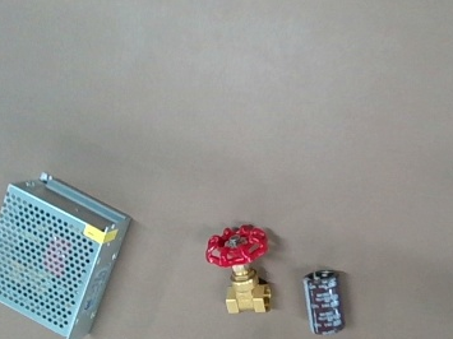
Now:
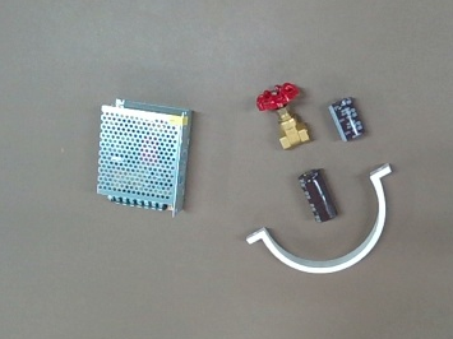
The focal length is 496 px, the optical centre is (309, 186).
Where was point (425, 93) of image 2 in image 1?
[445, 298]
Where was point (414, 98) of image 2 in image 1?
[426, 300]
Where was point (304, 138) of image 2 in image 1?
[259, 308]
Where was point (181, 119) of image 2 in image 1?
[104, 235]
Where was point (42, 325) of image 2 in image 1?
out of view
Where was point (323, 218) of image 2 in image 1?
out of view
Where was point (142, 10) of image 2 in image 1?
[102, 72]
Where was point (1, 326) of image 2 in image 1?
out of view
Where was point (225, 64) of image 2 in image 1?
[187, 173]
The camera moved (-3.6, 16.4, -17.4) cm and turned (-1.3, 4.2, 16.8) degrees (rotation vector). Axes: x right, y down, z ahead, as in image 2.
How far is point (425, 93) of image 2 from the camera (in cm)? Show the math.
Same point in image 1: (445, 298)
Lens distortion: small
Corrected for the turn = (445, 298) rotated by (1.3, -4.2, -16.8) degrees = (431, 247)
Disparity in y = 247 - 93 = 154 px
Pixels from centre = 247 - 186 = 61 px
Depth = (focal length · move down - pixels from centre · move ahead) / disparity = (496 · 16.4 - 61 · (-17.4)) / 154 = (8134.4 - (-1061.4)) / 154 = 9195.8 / 154 = 59.7 cm
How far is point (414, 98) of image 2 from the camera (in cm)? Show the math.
Same point in image 1: (426, 300)
Lens distortion: small
Corrected for the turn = (426, 300) rotated by (1.3, -4.2, -16.8) degrees = (414, 254)
Disparity in y = 254 - 98 = 156 px
Pixels from centre = 254 - 186 = 68 px
Depth = (focal length · move down - pixels from centre · move ahead) / disparity = (496 · 16.4 - 68 · (-17.4)) / 156 = (8134.4 - (-1183.2)) / 156 = 9317.6 / 156 = 59.7 cm
